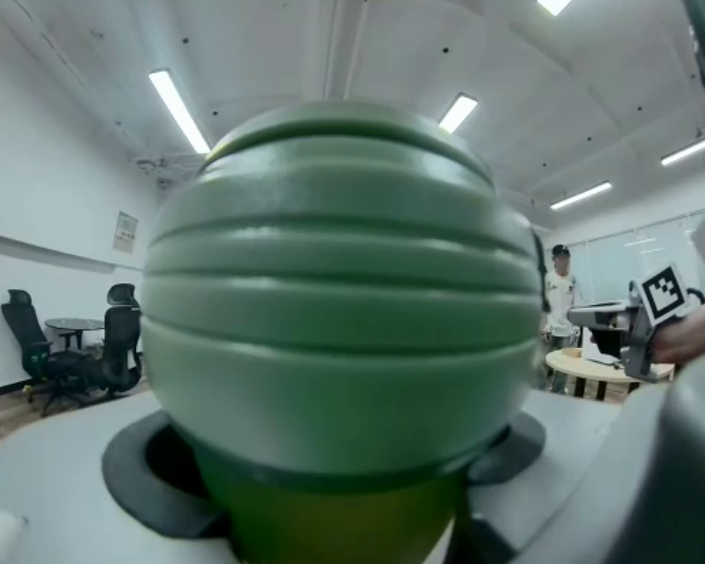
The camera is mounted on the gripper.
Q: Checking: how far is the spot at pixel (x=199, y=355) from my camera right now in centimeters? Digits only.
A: 8
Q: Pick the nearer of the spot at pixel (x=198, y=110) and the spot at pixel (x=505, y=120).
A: spot at pixel (x=198, y=110)
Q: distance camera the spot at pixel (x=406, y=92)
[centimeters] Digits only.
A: 214
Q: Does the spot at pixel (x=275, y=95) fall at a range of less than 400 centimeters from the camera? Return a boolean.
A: True
